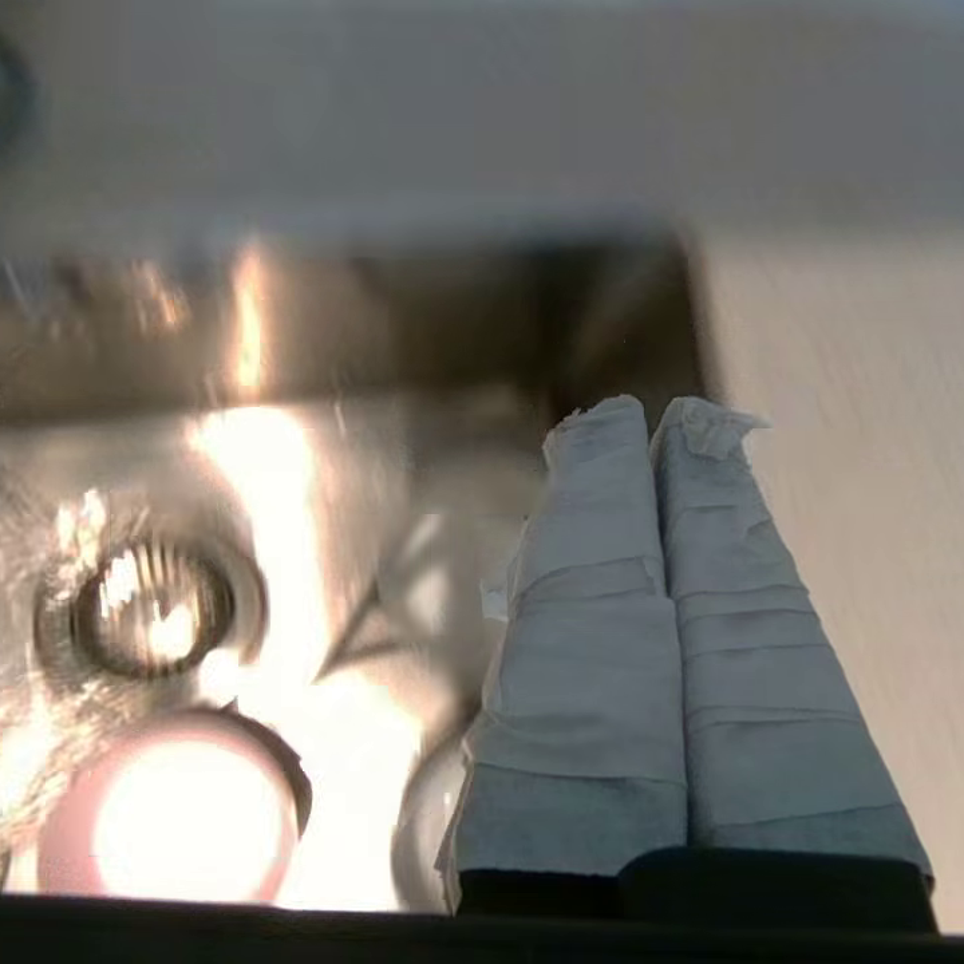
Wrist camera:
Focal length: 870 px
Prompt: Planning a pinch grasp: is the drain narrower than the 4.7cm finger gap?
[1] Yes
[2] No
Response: [2] No

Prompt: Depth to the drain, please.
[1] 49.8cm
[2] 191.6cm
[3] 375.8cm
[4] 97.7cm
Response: [1] 49.8cm

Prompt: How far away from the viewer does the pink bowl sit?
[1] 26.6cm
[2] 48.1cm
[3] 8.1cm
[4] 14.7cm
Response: [2] 48.1cm

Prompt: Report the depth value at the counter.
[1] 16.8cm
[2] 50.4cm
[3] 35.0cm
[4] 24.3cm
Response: [3] 35.0cm

